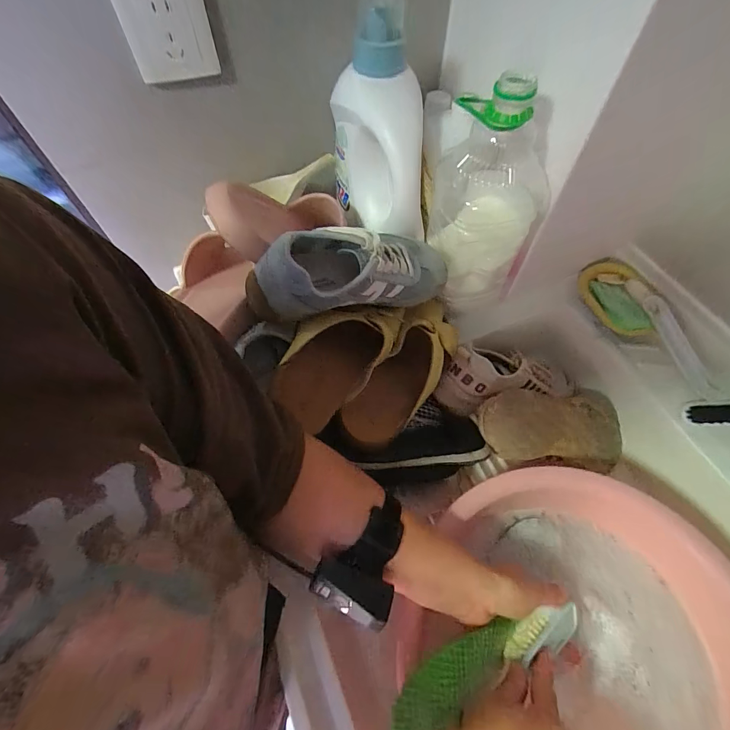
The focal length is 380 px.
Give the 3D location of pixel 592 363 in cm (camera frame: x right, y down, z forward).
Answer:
(36.1, -0.2, 59.6)

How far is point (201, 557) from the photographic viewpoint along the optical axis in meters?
0.207

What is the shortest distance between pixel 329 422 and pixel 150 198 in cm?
47.9

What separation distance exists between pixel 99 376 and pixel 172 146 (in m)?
0.468

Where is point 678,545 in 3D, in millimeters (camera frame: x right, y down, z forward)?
(356, 205, 426)

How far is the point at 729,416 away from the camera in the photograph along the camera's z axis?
48.0 centimetres

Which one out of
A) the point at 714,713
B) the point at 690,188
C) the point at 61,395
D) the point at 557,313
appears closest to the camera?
the point at 61,395

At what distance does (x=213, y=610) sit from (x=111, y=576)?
60 mm

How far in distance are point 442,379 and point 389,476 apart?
16.0 cm

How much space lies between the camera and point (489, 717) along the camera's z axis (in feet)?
0.960

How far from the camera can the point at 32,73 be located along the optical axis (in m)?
0.453

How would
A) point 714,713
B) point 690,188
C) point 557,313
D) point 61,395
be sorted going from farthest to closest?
1. point 557,313
2. point 690,188
3. point 714,713
4. point 61,395

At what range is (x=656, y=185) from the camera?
47.9 centimetres

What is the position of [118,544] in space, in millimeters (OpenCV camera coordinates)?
(-114, 83, 173)

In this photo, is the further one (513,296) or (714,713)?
(513,296)

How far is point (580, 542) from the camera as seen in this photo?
46.7 cm

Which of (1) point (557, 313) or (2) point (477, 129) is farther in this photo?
(1) point (557, 313)

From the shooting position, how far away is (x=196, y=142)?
49.4 cm

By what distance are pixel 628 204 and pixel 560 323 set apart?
0.597 ft

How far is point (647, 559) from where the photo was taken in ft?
1.442

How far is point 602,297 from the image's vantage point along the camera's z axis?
1.888 feet

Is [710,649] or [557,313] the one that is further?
[557,313]

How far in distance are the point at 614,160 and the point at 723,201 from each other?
0.562 feet
